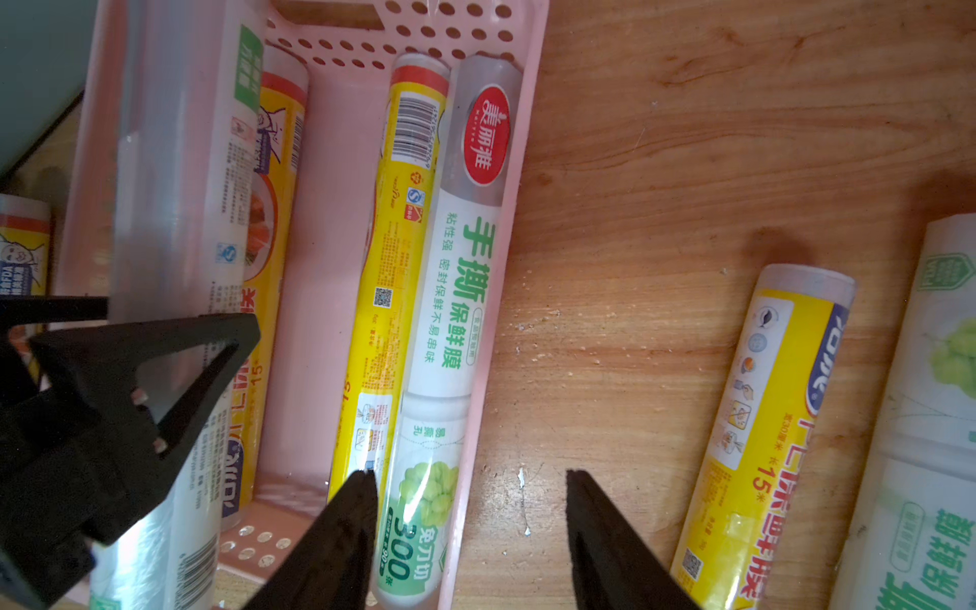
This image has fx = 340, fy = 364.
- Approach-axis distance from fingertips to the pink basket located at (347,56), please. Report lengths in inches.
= 8
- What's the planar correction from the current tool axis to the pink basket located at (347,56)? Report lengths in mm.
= left 89, then up 121
